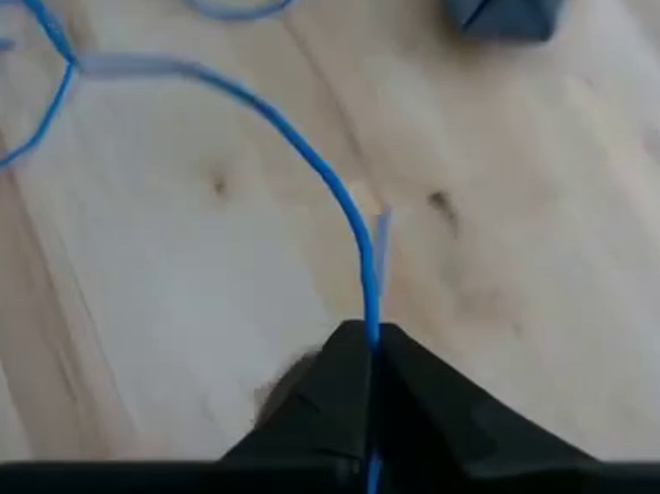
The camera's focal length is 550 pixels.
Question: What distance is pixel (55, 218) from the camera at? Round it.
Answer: ~9 inches

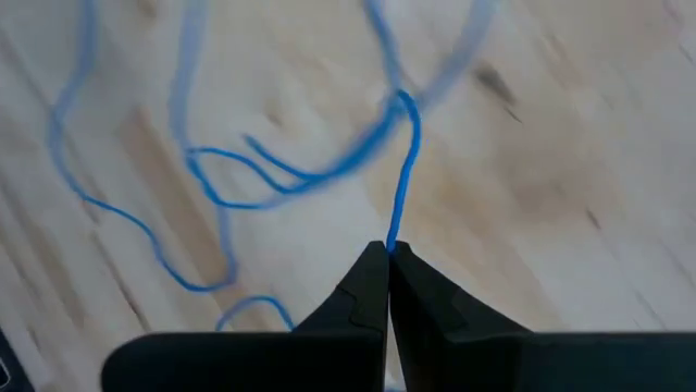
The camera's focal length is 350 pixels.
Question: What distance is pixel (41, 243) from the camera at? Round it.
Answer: ~12 inches

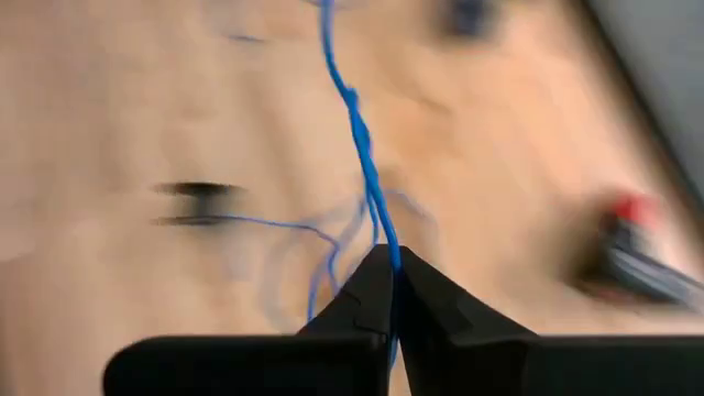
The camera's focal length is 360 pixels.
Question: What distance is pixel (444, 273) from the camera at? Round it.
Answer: ~15 inches

